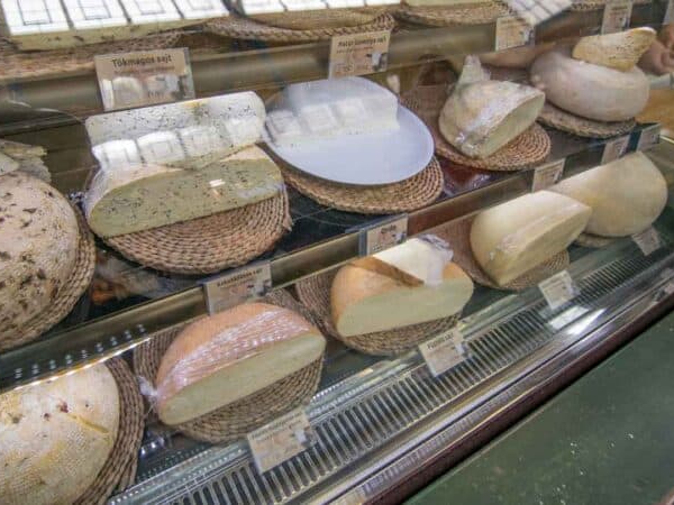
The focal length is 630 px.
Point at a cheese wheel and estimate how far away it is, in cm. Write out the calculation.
Pixel: (231, 359)
Edges: (157, 393), (310, 323)
Size in pixels = √((310 − 157)² + (393 − 323)²) = 168 px
Physical size ≈ 23.0 cm
Depth = focal length × physical size ÷ size in pixels = 630 × 23.0 ÷ 168 = 86.2 cm
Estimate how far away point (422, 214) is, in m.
0.811
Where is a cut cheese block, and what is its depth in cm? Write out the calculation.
Pixel: (176, 191)
Edges: (84, 209), (280, 173)
Size in pixels = √((280 − 84)² + (209 − 173)²) = 199 px
Physical size ≈ 24.2 cm
Depth = focal length × physical size ÷ size in pixels = 630 × 24.2 ÷ 199 = 76.6 cm
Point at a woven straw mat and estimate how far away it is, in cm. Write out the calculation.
Pixel: (246, 406)
Edges: (140, 375), (316, 386)
Size in pixels = √((316 − 140)² + (386 − 375)²) = 176 px
Physical size ≈ 24.9 cm
Depth = focal length × physical size ÷ size in pixels = 630 × 24.9 ÷ 176 = 89.1 cm
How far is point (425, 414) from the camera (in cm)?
95.3
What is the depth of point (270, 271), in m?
0.714
